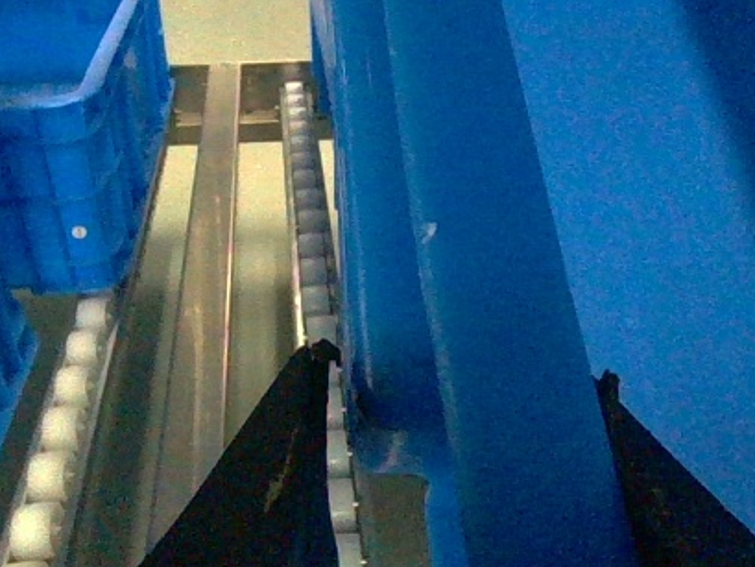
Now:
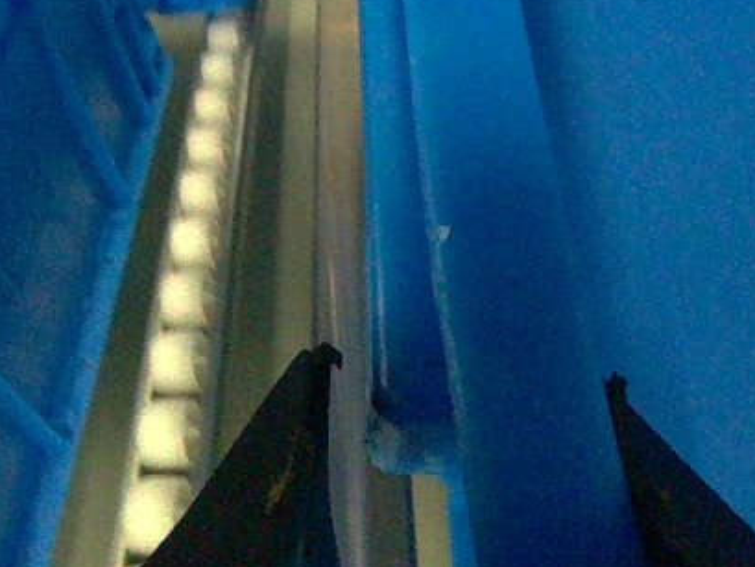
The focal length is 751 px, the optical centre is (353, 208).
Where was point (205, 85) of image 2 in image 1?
[68, 364]
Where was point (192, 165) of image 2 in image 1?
[44, 448]
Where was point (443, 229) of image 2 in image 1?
moved
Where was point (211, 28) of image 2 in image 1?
[80, 307]
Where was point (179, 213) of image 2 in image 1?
[25, 496]
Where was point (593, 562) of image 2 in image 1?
on the gripper
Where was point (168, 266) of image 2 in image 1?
[5, 555]
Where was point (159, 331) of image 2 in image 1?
out of view
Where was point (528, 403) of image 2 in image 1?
on the gripper
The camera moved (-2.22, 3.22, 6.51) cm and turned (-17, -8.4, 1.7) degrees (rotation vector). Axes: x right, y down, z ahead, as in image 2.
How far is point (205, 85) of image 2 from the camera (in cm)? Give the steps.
Match in image 1: (68, 364)
Lens distortion: small
With the camera's turn undone = (68, 364) rotated by (17, 8.4, -1.7) degrees = (194, 143)
Parallax in y = 143 - 85 = 58 px
Pixels from centre = 143 - 208 = -65 px
Depth = (focal length × move down - pixels from centre × move ahead) / parallax = (751 × 3.22 - (-65) × 6.51) / 58 = (2418.22 - (-423.15)) / 58 = 2841.37 / 58 = 49.0 cm
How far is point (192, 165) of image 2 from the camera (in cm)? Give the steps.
Match in image 1: (44, 448)
Lens distortion: small
With the camera's turn undone = (44, 448) rotated by (17, 8.4, -1.7) degrees = (181, 218)
Parallax in y = 218 - 165 = 53 px
Pixels from centre = 218 - 208 = 10 px
Depth = (focal length × move down - pixels from centre × move ahead) / parallax = (751 × 3.22 - 10 × 6.51) / 53 = (2418.22 - 65.1) / 53 = 2353.12 / 53 = 44.4 cm
